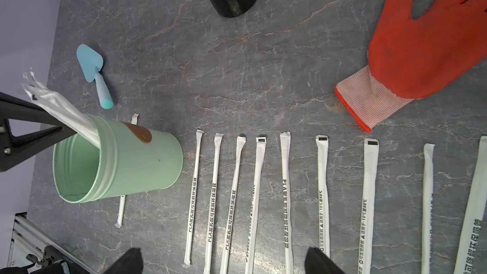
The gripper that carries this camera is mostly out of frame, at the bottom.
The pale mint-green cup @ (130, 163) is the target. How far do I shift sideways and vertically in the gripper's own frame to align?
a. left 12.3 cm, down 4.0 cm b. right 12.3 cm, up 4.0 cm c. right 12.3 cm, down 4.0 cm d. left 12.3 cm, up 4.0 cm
a. left 12.3 cm, down 4.0 cm
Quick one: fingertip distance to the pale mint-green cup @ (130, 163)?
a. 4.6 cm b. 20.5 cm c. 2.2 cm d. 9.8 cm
b. 20.5 cm
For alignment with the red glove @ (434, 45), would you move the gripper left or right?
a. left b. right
b. right
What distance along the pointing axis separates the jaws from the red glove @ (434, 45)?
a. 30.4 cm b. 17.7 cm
b. 17.7 cm
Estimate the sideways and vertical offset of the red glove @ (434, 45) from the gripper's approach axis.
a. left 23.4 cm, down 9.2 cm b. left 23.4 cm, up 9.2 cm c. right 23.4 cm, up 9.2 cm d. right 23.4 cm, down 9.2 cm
c. right 23.4 cm, up 9.2 cm
